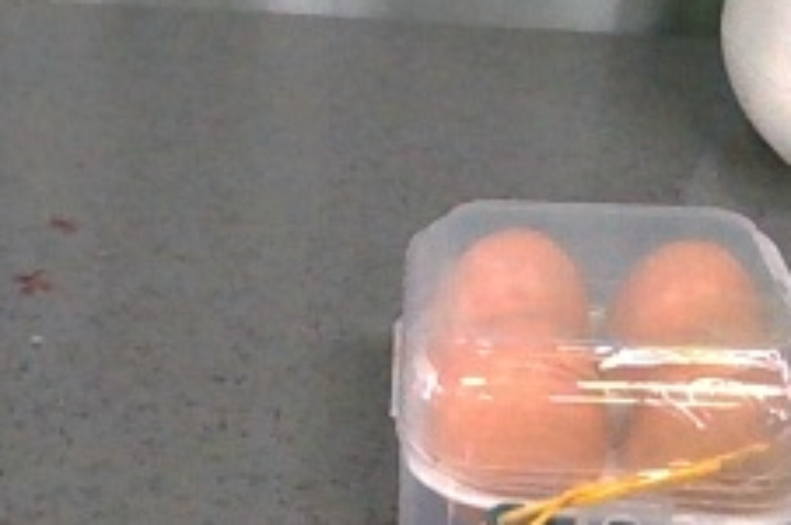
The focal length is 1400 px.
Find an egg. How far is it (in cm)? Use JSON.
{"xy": [516, 278], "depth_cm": 34.8}
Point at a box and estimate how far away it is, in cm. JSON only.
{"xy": [617, 383], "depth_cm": 31.0}
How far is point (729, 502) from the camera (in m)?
0.310
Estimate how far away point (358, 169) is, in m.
0.558
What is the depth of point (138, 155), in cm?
56.1
